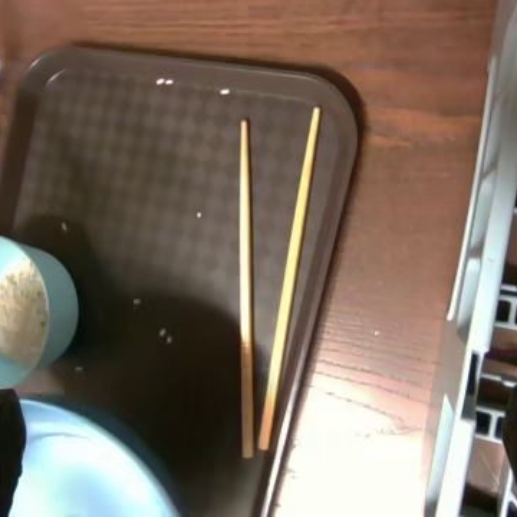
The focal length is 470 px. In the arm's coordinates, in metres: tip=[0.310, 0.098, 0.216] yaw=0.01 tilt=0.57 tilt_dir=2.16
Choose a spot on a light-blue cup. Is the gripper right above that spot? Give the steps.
Light-blue cup: at (6, 310)
Where the gripper would land: (382, 322)
Offset right in the picture ~ -0.316 m
Offset up in the picture ~ -0.001 m
Picture right, in the arm's axes = (cos(yaw), sin(yaw)) = (cos(0.01), sin(0.01)) = (1.000, 0.010)
Picture up, in the arm's axes = (-sin(yaw), cos(yaw)) = (-0.010, 1.000)
Move = offset right * picture right + offset up * picture up = -0.316 * (1.000, 0.010) + (-0.001) * (-0.010, 1.000) = (-0.316, -0.004) m
Goal = tip + move = (0.310, 0.098) + (-0.316, -0.004) = (-0.006, 0.094) m
Length of the move = sqrt((-0.316)**2 + (-0.004)**2) = 0.316 m
Lined up (within 0.02 m)? 0.316 >= 0.02, so no
